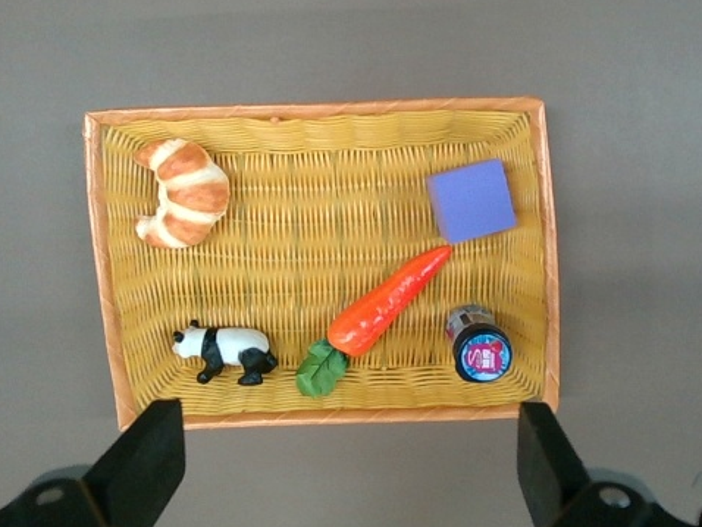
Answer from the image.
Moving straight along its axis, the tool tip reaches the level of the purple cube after 0.33 metres.
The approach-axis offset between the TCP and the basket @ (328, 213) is 0.39 metres.
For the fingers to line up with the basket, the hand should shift 0.05 metres left.
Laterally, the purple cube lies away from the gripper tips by 0.08 metres right.
